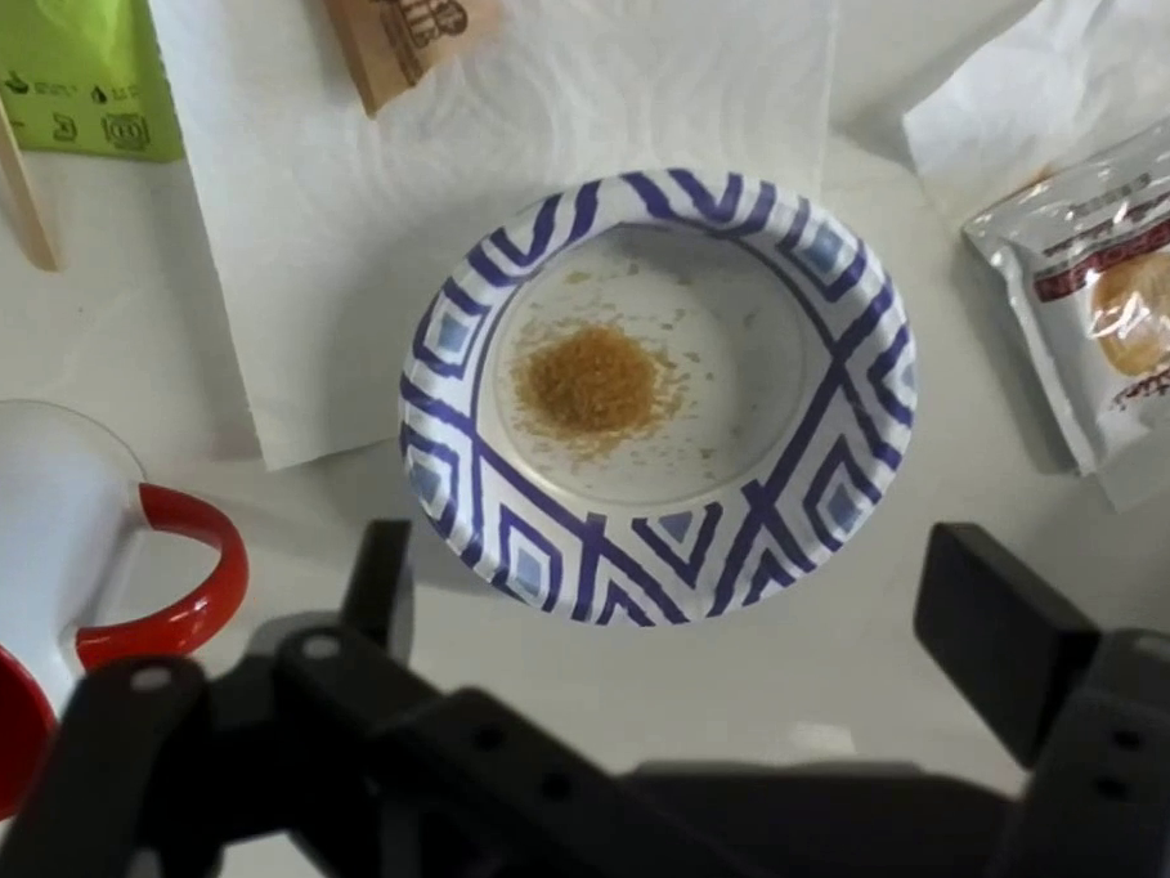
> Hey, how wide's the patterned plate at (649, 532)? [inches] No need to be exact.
approximately 6in
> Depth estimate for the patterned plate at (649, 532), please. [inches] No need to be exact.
approximately 13in
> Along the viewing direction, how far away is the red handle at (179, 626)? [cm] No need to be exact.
approximately 26cm
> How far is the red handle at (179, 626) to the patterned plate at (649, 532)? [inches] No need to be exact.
approximately 6in
